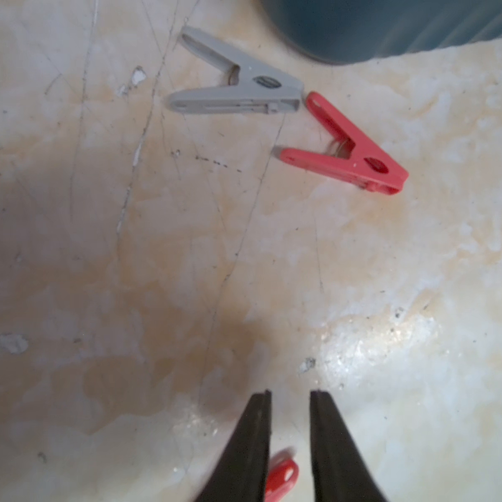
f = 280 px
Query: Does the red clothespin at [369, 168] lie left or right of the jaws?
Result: right
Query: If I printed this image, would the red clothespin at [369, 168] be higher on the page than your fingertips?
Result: yes
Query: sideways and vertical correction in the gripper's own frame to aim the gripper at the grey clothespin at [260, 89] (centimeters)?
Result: left by 1.1 centimeters, then up by 9.0 centimeters
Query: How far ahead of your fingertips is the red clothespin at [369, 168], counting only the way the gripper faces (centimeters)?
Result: 6.0 centimeters
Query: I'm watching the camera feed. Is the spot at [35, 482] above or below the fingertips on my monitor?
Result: below
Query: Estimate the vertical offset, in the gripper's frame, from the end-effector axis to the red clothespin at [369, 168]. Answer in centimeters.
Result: up by 6.2 centimeters
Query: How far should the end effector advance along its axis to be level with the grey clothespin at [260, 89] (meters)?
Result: 0.070 meters
